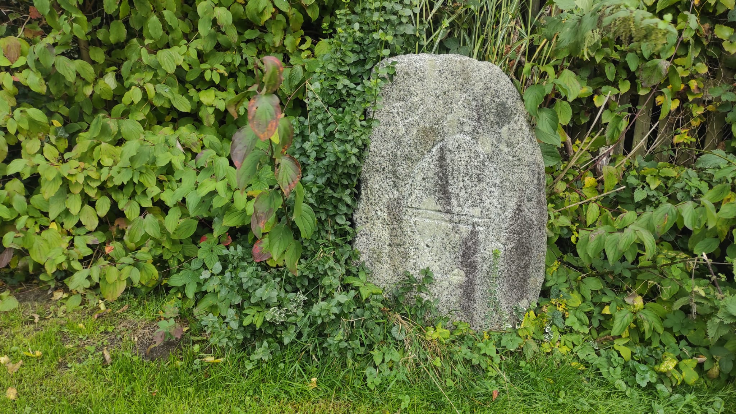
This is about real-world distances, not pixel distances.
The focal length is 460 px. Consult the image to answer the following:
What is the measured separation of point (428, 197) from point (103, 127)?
191cm

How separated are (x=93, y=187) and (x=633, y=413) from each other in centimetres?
313

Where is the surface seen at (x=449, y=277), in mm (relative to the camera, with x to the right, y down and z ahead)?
(446, 391, 2533)

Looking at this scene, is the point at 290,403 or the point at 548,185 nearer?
the point at 290,403

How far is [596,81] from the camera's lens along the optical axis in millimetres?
2846

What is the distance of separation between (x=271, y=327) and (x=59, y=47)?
2019 mm

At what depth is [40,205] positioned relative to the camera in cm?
270

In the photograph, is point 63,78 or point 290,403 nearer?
point 290,403

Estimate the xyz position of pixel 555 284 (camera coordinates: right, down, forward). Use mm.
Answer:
(1101, 457, 2703)

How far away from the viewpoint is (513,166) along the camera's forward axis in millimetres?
2414

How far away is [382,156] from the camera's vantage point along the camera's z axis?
8.22ft

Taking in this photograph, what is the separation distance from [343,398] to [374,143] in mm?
1311

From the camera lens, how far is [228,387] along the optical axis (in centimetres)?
225

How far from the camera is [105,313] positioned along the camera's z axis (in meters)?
2.72

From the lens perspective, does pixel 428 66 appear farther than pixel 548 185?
No

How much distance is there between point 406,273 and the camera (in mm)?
2510

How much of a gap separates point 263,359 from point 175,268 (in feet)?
2.77

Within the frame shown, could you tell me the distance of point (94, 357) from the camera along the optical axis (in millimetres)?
2363

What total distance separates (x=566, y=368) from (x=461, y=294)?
65cm

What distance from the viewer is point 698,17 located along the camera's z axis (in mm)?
2693

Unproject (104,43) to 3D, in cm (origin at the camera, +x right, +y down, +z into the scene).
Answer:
(-172, -107, 300)
